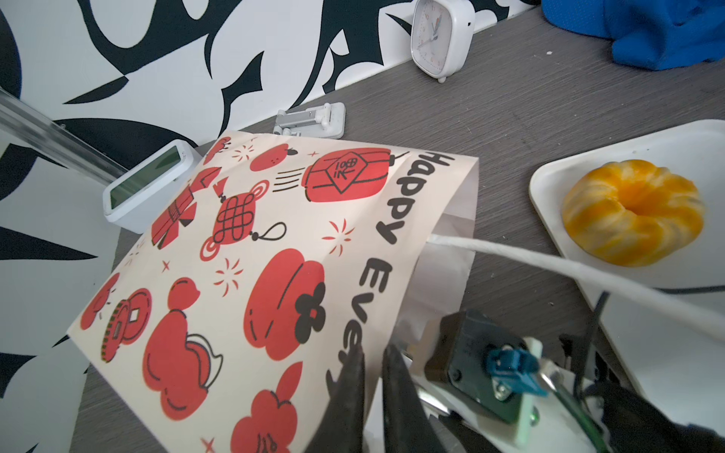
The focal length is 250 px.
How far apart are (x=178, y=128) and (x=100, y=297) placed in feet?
1.189

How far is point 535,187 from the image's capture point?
27.7 cm

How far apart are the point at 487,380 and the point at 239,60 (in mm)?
491

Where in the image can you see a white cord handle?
(549, 262)

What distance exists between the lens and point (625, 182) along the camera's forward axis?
0.743 ft

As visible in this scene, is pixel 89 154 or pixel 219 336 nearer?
pixel 219 336

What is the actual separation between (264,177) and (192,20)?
323mm

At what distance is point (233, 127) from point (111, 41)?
17.7cm

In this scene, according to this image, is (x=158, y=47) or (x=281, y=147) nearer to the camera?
(x=281, y=147)

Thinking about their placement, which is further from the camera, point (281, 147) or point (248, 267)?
point (281, 147)

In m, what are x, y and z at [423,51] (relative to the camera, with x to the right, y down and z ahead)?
(0.080, -0.237, 0.388)

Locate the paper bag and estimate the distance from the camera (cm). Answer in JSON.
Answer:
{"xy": [275, 242], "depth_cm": 15.5}

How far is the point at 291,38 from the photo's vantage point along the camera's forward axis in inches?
15.66

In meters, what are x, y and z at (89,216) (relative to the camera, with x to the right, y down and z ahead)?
(-0.476, 0.000, 0.426)

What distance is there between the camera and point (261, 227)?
0.166 meters

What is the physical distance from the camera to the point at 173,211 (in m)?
0.212

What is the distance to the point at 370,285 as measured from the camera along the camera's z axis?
11.3 cm

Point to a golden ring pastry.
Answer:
[631,211]

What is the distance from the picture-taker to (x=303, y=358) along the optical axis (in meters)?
0.113

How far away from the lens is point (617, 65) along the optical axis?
33.9 centimetres
